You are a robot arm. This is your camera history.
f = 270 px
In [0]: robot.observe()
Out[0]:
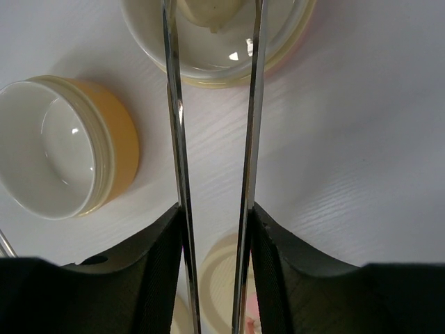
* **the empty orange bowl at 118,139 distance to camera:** 210 millimetres
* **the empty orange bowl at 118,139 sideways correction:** left 76 millimetres
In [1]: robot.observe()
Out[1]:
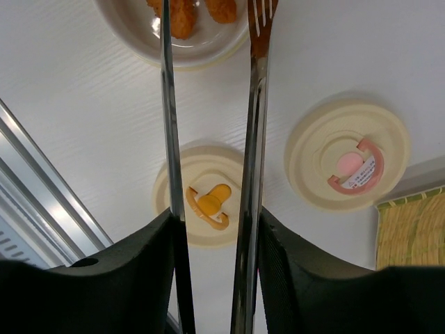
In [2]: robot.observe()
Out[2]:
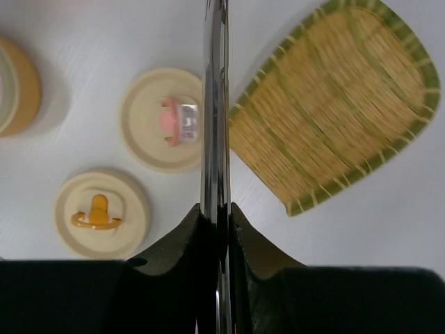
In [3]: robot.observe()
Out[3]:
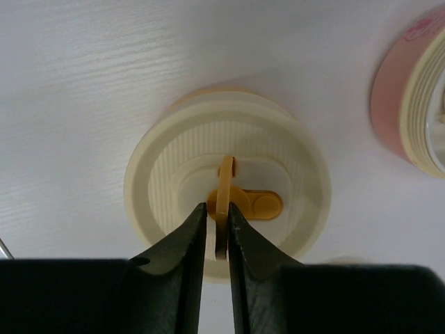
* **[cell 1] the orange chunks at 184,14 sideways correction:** left 24 millimetres
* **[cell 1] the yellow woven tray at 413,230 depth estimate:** 294 millimetres
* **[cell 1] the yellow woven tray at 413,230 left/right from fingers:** right 213 millimetres
